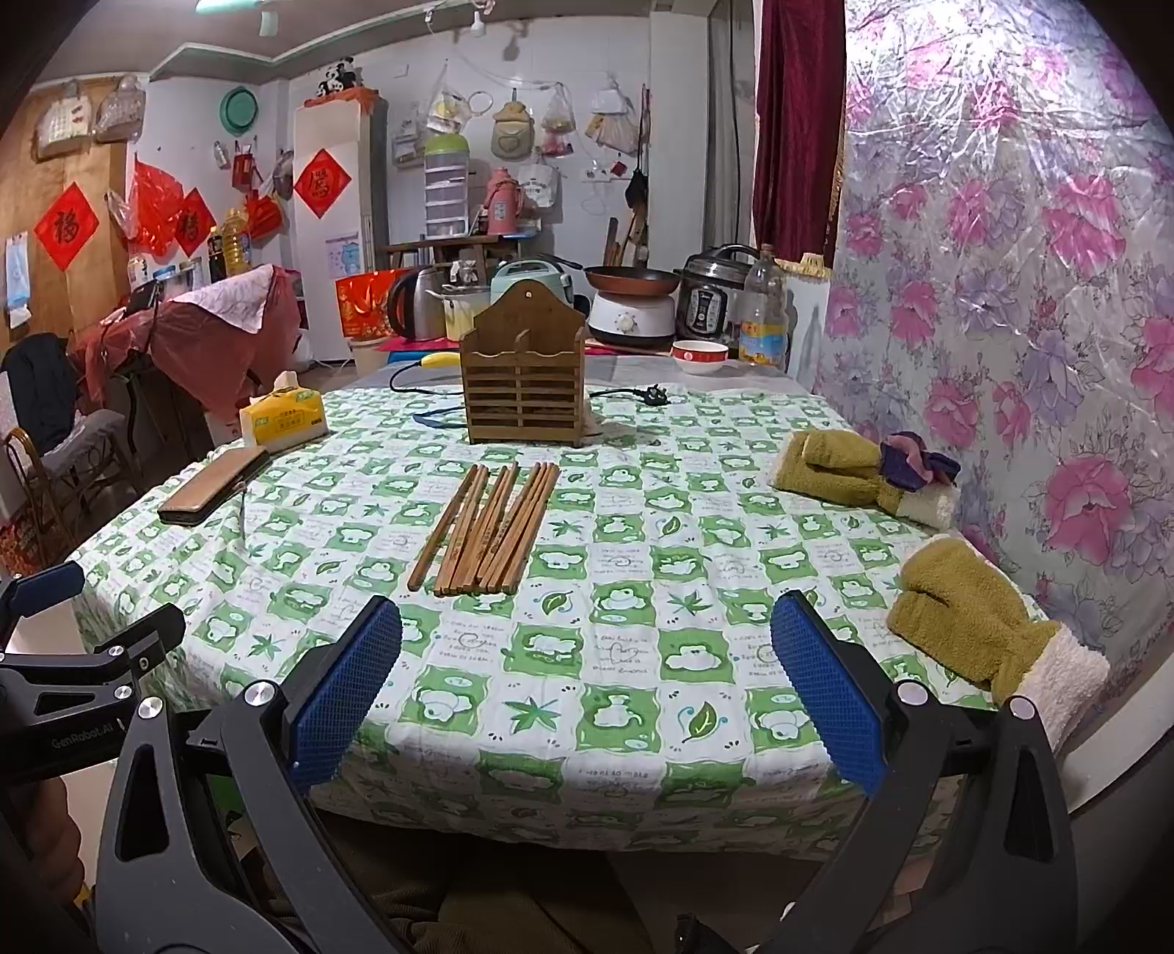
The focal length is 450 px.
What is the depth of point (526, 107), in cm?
196.4
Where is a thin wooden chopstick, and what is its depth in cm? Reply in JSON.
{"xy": [454, 505], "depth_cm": 40.8}
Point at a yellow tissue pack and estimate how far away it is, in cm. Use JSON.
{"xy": [287, 419], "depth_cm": 51.7}
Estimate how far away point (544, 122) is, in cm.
201.6
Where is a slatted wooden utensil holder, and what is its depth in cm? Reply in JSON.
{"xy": [523, 346], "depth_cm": 51.6}
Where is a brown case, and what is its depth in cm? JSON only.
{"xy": [238, 465], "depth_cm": 42.7}
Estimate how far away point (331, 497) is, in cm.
41.5
